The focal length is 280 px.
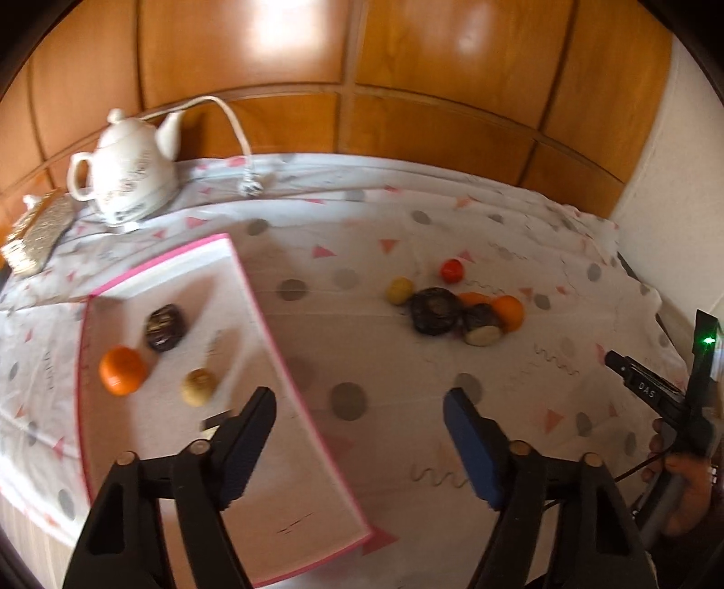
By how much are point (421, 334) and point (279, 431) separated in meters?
0.149

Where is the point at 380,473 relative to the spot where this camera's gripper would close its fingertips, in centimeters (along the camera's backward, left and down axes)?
(-3.9, -1.4, 7.4)

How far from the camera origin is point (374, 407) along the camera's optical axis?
0.659ft

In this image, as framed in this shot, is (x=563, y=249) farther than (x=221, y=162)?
No

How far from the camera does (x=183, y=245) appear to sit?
27.9 cm

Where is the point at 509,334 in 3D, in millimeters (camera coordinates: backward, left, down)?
(-266, -159, 20)

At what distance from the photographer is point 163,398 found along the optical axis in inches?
6.92

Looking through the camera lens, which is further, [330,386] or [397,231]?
[397,231]

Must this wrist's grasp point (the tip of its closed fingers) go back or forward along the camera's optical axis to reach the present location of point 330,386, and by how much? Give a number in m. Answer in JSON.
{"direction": "forward", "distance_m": 0.077}

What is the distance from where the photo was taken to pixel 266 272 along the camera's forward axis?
0.891 feet

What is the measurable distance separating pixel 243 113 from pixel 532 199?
59.1 centimetres

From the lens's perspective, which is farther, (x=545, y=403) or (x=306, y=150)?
(x=306, y=150)

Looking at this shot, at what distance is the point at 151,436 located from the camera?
155 mm

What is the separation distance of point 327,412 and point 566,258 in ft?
1.351

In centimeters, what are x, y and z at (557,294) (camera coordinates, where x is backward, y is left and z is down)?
(-32.1, -28.0, -3.0)

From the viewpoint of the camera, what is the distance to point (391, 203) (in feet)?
1.201

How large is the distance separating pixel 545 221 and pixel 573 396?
32.7 centimetres

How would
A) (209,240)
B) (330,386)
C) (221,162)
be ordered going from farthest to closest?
(221,162), (209,240), (330,386)

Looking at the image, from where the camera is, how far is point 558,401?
0.713 ft

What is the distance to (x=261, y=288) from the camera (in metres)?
0.257

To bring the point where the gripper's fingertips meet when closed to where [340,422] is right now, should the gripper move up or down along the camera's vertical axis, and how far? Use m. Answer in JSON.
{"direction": "down", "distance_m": 0.042}

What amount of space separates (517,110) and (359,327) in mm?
502

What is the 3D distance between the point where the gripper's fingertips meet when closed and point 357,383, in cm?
8.3

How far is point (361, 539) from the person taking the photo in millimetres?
117

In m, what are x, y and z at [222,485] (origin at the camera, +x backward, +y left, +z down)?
(-0.059, 0.038, 0.046)

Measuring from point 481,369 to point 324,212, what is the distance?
10.30 inches

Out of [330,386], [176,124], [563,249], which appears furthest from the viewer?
[563,249]
